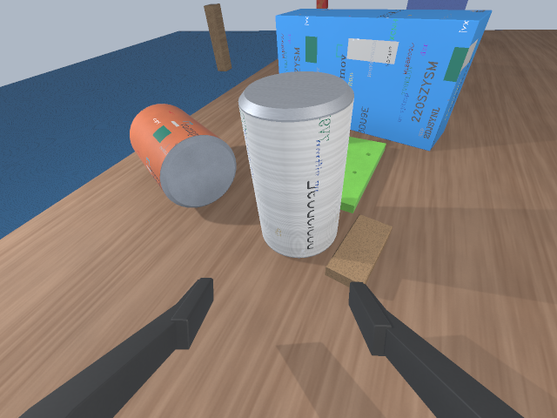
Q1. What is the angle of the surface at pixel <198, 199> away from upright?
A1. Approx. 0 degrees.

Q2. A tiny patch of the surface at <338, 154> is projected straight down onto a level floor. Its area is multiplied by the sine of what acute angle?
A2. Approx. 1 degree.

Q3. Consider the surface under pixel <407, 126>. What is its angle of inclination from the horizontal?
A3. Approx. 90 degrees.

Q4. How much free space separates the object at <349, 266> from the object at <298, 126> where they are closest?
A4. Approx. 0.8 cm.

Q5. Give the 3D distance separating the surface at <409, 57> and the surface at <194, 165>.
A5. Approx. 24.1 cm.

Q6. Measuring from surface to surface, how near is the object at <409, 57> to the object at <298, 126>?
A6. Approx. 15.6 cm.

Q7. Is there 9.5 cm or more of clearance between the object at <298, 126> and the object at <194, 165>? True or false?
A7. False.

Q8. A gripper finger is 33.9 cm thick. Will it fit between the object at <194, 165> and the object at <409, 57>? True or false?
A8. False.

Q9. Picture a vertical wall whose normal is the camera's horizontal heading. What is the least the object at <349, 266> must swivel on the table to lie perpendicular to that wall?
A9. Approx. 39 degrees.

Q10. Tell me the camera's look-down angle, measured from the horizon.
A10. Approx. 44 degrees.

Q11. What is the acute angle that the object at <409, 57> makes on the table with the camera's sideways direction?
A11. Approx. 40 degrees.

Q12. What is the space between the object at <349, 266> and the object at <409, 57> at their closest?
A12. Approx. 15.0 cm.

